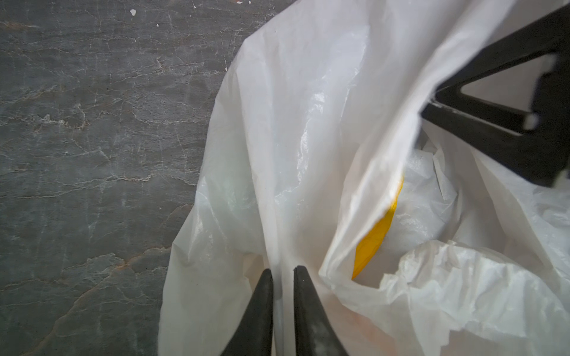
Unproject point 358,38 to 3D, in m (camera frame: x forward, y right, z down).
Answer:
(0.093, 0.035, -0.058)

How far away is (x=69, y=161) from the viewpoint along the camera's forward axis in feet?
0.573

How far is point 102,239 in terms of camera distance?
159 mm

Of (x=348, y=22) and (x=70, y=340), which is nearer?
(x=348, y=22)

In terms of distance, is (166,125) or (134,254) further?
(166,125)

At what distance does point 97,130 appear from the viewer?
0.615 ft

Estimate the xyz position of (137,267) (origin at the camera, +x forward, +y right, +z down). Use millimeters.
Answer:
(157, -115, 72)

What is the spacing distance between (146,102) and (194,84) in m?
0.050

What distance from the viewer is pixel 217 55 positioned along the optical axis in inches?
9.29

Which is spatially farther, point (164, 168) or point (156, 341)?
point (164, 168)

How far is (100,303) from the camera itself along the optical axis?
0.479 feet

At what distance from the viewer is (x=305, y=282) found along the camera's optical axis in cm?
7.5

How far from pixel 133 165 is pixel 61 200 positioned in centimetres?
5.7

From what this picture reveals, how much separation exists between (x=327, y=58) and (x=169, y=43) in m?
0.223

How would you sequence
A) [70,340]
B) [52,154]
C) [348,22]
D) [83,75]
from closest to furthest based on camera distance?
1. [348,22]
2. [70,340]
3. [52,154]
4. [83,75]

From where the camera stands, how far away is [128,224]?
0.544 feet

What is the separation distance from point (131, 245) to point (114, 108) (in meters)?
0.127

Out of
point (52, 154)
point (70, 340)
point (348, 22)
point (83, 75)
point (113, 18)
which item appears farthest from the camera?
point (113, 18)

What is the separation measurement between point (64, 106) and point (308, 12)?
24.1cm

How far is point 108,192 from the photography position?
0.562 ft

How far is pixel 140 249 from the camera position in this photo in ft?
0.528

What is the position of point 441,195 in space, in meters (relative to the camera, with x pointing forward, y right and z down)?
(0.175, 0.138, 0.021)

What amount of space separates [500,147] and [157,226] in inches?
8.80
